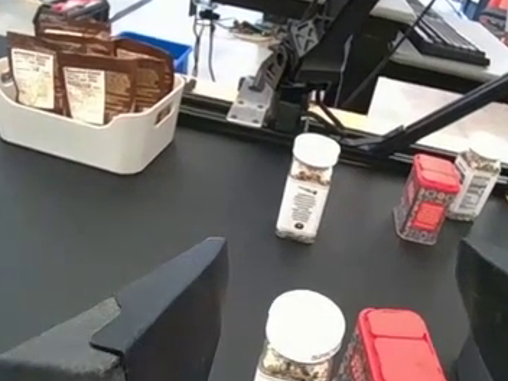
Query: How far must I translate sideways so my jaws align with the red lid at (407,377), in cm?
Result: right 6
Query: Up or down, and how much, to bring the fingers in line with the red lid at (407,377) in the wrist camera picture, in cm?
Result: down 15
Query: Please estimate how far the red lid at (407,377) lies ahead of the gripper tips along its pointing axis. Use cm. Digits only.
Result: 13
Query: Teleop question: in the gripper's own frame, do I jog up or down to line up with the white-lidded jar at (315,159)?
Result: down
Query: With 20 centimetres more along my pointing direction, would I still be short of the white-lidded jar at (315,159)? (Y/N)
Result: Y
